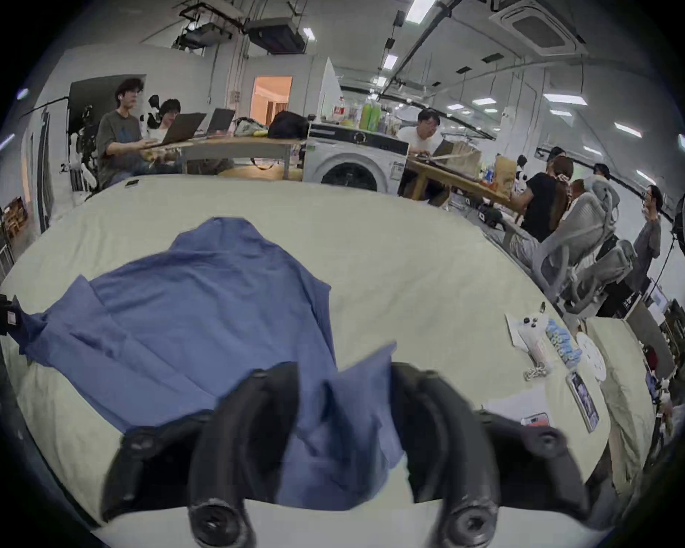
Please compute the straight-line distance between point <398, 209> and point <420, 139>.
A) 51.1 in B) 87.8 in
A
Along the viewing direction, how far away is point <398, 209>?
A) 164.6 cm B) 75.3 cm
B
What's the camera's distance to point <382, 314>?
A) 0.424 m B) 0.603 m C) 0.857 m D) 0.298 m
D
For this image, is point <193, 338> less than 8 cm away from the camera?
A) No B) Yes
A
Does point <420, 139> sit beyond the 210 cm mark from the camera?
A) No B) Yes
A
